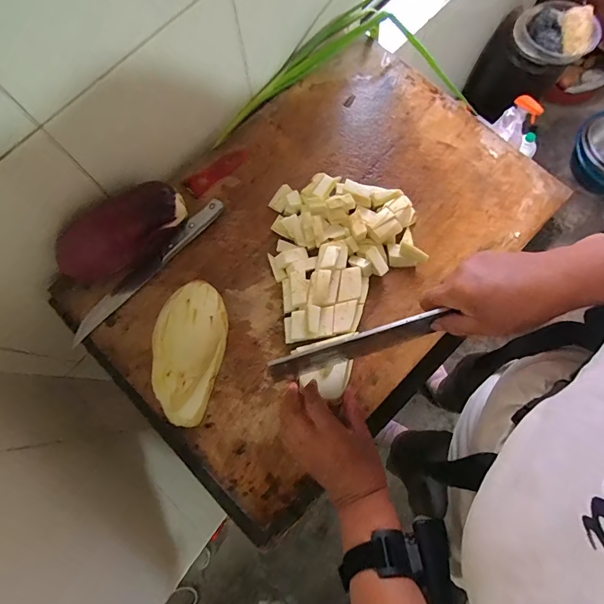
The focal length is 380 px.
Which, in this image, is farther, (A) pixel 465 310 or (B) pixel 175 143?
(B) pixel 175 143

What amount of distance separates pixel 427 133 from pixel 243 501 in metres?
0.531

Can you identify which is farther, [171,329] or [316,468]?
[171,329]

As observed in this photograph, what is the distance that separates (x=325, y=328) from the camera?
45.4cm

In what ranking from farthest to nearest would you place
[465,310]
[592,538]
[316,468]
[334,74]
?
[334,74] > [316,468] > [465,310] > [592,538]

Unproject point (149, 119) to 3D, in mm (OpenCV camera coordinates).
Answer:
(-196, -236, 494)

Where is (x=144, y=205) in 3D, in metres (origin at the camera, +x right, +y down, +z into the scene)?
(-0.186, -0.114, 0.452)

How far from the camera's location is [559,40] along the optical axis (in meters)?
1.063

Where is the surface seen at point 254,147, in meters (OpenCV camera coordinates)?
(-0.067, -0.216, 0.537)

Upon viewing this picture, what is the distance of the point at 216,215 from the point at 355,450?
0.333 metres

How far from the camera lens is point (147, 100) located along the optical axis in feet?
1.564

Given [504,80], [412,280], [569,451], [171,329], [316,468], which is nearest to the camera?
[569,451]

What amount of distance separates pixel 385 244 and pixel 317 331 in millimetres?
150

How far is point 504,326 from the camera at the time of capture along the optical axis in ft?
1.046

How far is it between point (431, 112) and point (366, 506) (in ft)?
1.687

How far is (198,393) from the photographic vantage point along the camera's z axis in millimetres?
445

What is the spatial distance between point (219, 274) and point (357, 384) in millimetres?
220

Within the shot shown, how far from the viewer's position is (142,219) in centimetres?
45.3

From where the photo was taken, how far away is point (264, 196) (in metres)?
0.516

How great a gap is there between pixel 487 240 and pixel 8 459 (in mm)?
640

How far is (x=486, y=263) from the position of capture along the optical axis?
0.329m

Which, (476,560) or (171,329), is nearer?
(476,560)

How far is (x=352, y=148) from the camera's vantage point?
534 millimetres
